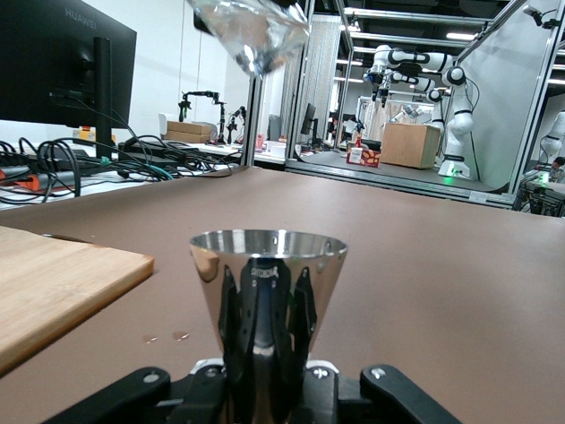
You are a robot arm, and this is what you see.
closest to cam between the shiny conical steel cup near <268, 266> and the spot at <0, 109>?
the shiny conical steel cup near <268, 266>
what is distance of the spot at <50, 112> to the camera
33.9 inches
Let me know the depth of the spot at <313, 258>.
3.4 inches
What distance separates the spot at <65, 40> from the camera?
34.0 inches
Distance from camera to the spot at <488, 322> minus distance to the spot at <195, 372>: what is it?
9.2 inches
please estimate depth for the spot at <77, 70>
36.0 inches
For the log: distance between the spot at <195, 372> and the shiny conical steel cup near <268, 266>?
2.4 inches
Give me the direct distance from the spot at <65, 40> to the spot at <77, 70>.
2.9 inches
